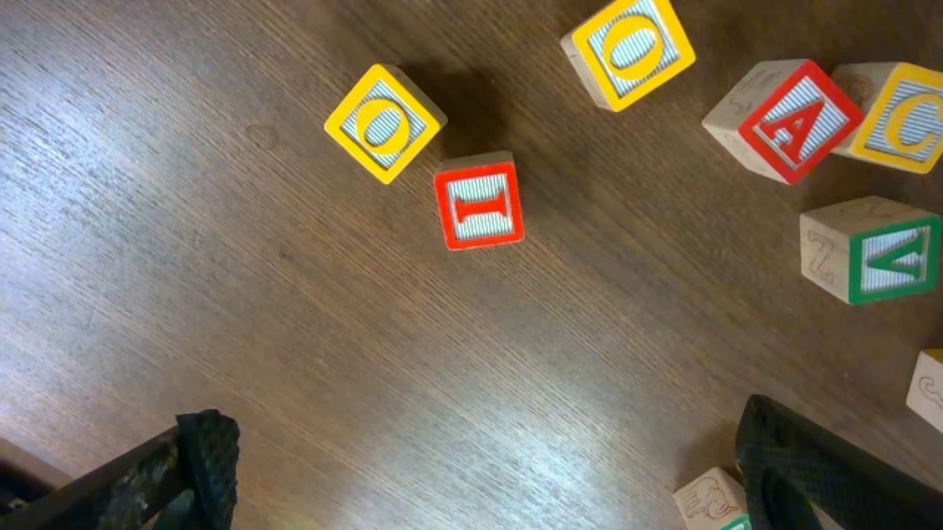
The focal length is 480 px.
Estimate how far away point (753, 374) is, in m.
0.23
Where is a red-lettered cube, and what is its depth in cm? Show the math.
Pixel: (476, 178)
Edges: (439, 207), (518, 195)
Size in the image = sqrt((518 - 439)^2 + (207 - 195)^2) = 80 px
Real size: about 2.9 cm
Distance = focal length * real size / size in the image = 480 * 2.9 / 80 = 17.4 cm
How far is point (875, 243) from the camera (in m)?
0.17
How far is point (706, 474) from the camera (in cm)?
25.2
